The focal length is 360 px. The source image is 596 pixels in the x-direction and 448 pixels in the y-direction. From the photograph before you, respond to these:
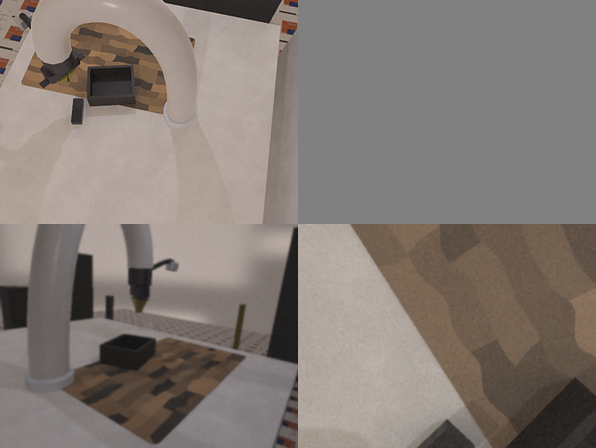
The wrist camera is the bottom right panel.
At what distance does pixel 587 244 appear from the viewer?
0.723 ft

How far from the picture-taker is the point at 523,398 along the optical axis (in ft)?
0.79

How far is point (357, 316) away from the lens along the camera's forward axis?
0.24 meters

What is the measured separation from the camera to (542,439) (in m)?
0.21
